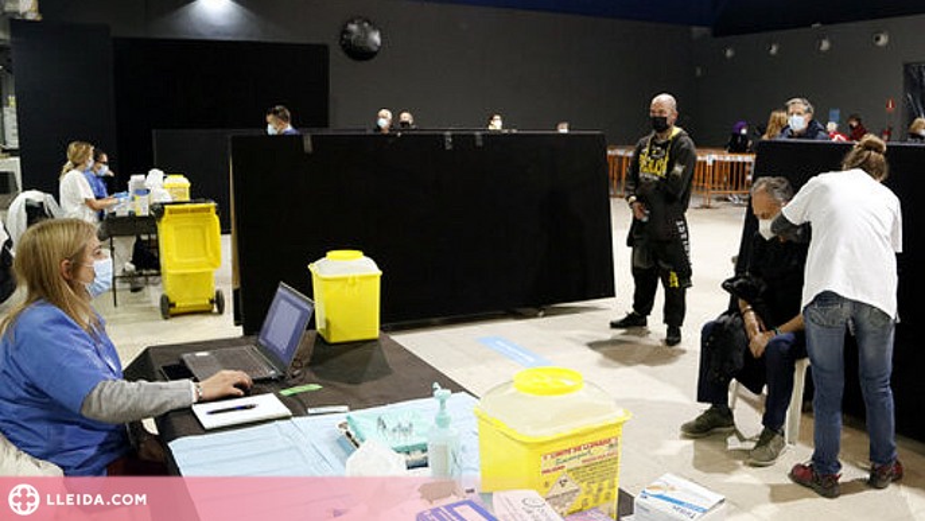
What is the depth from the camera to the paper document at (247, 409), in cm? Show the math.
Edge pixels: (196, 418), (285, 405)
True size across the line of sight ≈ 25.9 cm
Size in the image = √((285 - 196)² + (418 - 405)²) = 90 px
Focal length ≈ 810 px
Depth = focal length × true size / size in the image = 810 × 25.9 / 90 = 233.1 cm
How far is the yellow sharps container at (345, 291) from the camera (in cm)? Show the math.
Edge pixels: (343, 249), (343, 343)
True size across the line of sight ≈ 35.4 cm
Size in the image = 343 - 249 = 94 px
Depth = focal length × true size / size in the image = 810 × 35.4 / 94 = 305.0 cm
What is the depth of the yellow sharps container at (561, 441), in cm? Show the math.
Edge pixels: (475, 414), (629, 414)
True size across the line of sight ≈ 29.9 cm
Size in the image = 629 - 475 = 154 px
Depth = focal length × true size / size in the image = 810 × 29.9 / 154 = 157.3 cm
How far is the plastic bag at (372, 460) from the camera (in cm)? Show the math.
Edge pixels: (345, 462), (406, 462)
True size across the line of sight ≈ 12.5 cm
Size in the image = 406 - 345 = 61 px
Depth = focal length × true size / size in the image = 810 × 12.5 / 61 = 166.0 cm
